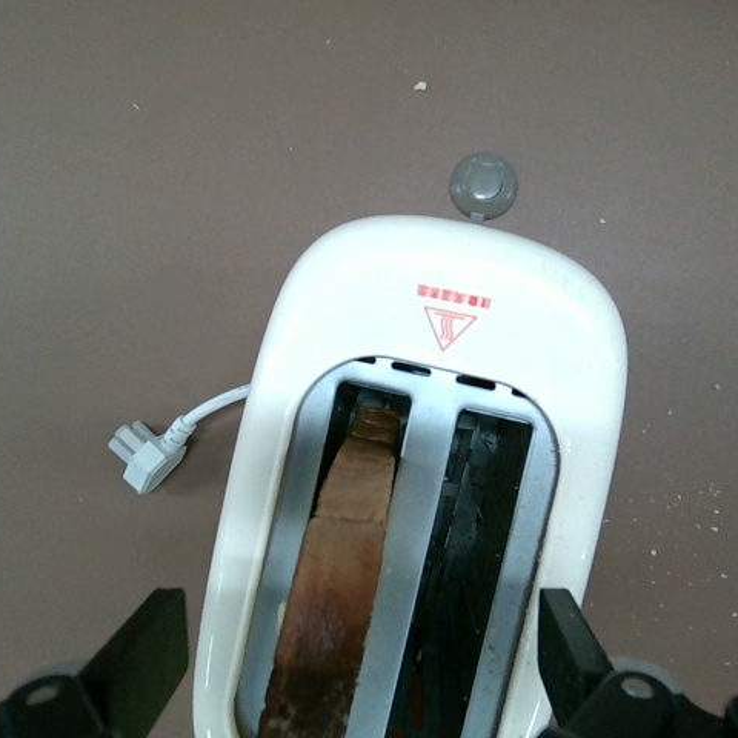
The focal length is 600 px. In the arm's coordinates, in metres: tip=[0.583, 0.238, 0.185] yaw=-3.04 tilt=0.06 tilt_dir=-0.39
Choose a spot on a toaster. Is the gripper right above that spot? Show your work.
Toaster: pixel (412, 508)
Spot straight below the gripper: (364, 601)
Offset right in the image: about 0.013 m
Offset up in the image: about 0.016 m
Image right, in the arm's axes = (cos(yaw), sin(yaw)) = (cos(-3.04), sin(-3.04)) = (-0.995, -0.101)
Image up, in the arm's axes = (-sin(yaw), cos(yaw)) = (0.101, -0.995)
Move = offset right * image right + offset up * image up = 0.013 * (-0.995, -0.101) + 0.016 * (0.101, -0.995) = (-0.011, -0.017) m
Goal = tip + move = (0.583, 0.238) + (-0.011, -0.017) = (0.572, 0.221) m
Distance to move = sqrt((-0.011)^2 + (-0.017)^2) = 0.02025 m
Lined up (within 0.02 m)? 0.02025 >= 0.02, so no
